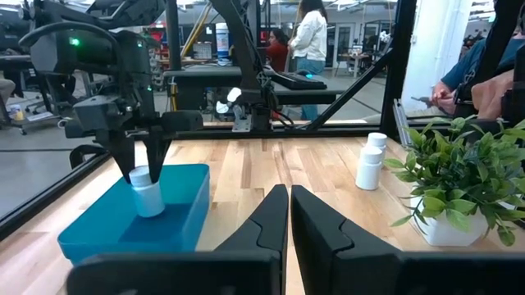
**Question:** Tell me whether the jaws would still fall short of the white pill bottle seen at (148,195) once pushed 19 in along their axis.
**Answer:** No.

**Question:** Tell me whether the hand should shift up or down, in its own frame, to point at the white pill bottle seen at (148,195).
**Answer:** Down.

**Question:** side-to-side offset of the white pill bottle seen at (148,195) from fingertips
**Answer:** Left 7.2 in.

